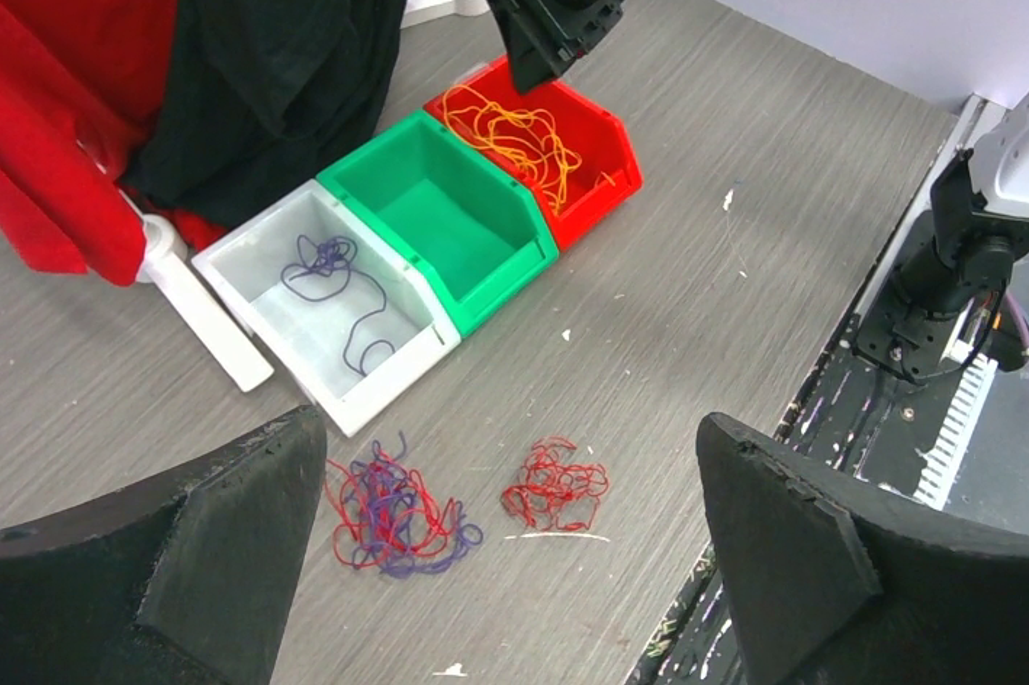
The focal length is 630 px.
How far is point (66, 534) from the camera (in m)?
0.074
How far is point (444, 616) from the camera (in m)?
0.449
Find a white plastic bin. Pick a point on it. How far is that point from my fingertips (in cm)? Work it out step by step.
Where the fingertips would meet: pixel (508, 418), depth ~ 14.9 cm
White plastic bin: pixel (304, 325), depth ~ 54.9 cm
Ahead = object depth - fingertip depth = 54.9 - 14.9 = 40.0 cm
Right of the fingertips ~ -18.6 cm
Down from the fingertips ~ -3.4 cm
Straight-line distance = sqrt(ahead**2 + right**2 + down**2) = sqrt(40.0**2 + (-18.6)**2 + (-3.4)**2) = 44.2 cm
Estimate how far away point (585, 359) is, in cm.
54.9
